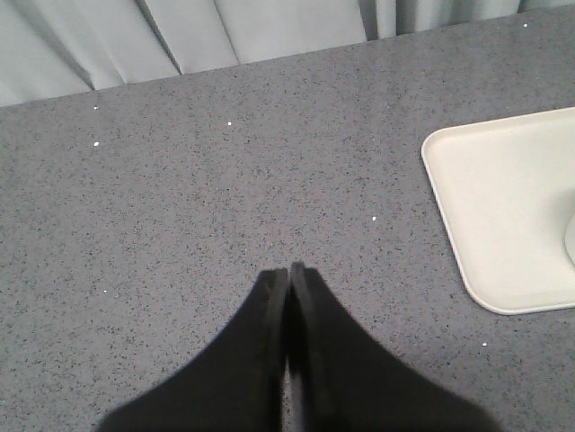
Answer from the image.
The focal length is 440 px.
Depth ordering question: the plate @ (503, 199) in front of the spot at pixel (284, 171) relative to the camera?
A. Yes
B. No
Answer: A. Yes
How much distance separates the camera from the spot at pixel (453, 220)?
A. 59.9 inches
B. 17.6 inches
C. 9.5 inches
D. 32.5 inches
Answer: B. 17.6 inches
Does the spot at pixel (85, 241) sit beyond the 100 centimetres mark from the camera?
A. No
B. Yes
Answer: A. No
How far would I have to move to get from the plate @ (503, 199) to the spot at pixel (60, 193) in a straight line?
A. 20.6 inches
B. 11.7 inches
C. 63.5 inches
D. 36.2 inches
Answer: A. 20.6 inches
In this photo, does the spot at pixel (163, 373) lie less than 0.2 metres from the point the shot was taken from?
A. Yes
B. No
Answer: B. No
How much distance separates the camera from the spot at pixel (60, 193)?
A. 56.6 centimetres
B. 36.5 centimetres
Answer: A. 56.6 centimetres
